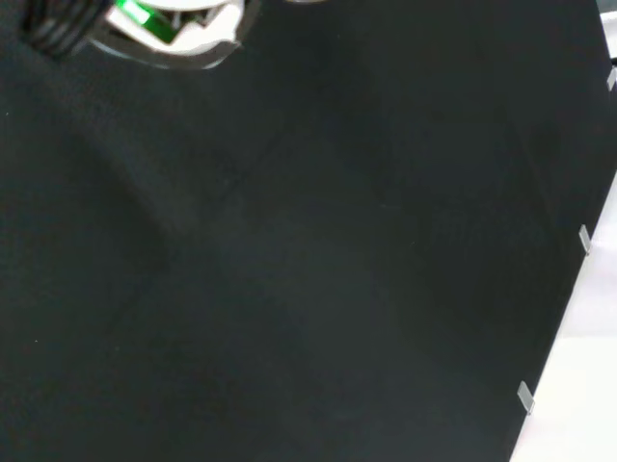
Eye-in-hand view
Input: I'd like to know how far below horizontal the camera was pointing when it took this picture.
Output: 45°
